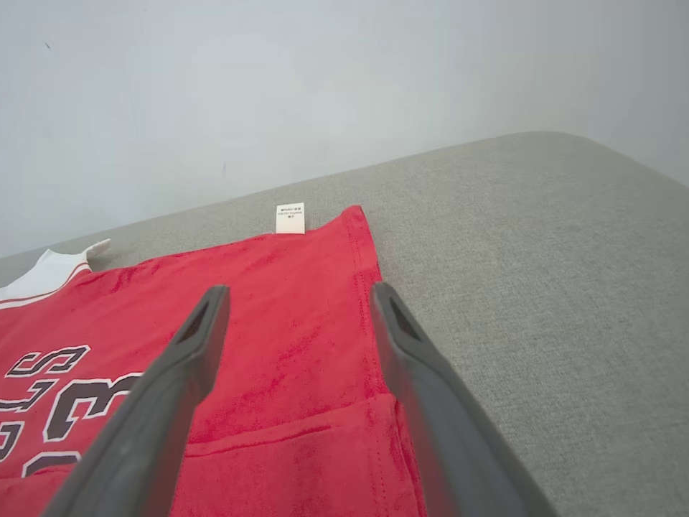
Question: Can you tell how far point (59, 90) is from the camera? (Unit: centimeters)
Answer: 52.5

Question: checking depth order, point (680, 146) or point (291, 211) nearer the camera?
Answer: point (291, 211)

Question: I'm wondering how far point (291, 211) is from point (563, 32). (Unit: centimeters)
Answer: 48.9

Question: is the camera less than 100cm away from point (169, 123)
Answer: yes

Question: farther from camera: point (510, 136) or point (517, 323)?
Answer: point (510, 136)

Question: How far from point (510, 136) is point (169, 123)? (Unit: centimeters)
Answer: 50.3

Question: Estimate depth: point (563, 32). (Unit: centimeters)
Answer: 52.8

